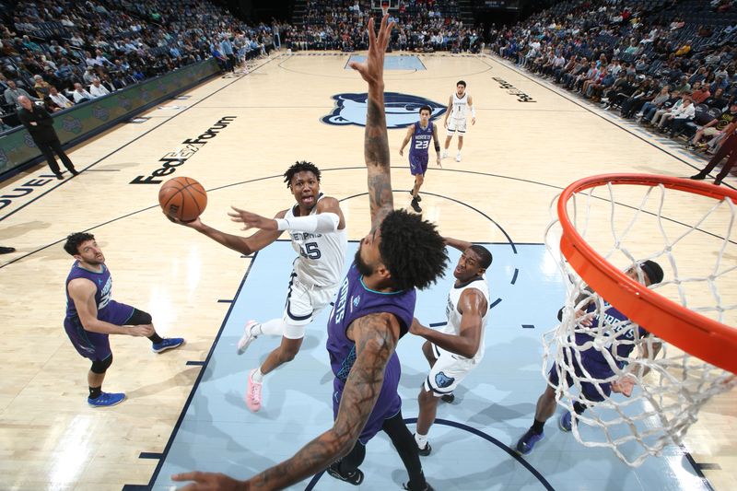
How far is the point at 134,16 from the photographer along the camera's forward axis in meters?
22.2

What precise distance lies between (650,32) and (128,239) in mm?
21272

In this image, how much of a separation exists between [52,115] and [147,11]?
59.0 feet

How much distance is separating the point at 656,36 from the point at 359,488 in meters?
21.0

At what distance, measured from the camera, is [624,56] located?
1709 cm

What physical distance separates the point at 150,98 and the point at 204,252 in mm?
10008

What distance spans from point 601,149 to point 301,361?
9.01 metres

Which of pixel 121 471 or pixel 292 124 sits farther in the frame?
pixel 292 124

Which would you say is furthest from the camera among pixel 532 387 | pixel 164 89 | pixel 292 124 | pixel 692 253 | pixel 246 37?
pixel 246 37

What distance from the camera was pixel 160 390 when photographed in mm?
3674

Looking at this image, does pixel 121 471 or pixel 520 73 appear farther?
pixel 520 73

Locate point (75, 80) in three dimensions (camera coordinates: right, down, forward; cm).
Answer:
(-850, -478, 1204)

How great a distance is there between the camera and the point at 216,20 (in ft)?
86.9

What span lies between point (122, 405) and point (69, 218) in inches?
173

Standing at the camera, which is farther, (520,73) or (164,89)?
(520,73)

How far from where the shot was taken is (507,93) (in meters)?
15.5

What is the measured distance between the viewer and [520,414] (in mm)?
3461

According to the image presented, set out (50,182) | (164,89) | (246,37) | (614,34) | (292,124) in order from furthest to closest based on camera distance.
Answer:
(246,37) → (614,34) → (164,89) → (292,124) → (50,182)

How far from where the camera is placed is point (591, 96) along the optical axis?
14742 mm

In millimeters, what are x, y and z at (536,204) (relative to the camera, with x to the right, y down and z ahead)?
(2844, -686, 7027)

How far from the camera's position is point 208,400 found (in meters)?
3.58

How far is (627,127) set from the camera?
11.6 metres

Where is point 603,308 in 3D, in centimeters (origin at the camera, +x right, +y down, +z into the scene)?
(133, 35, 234)
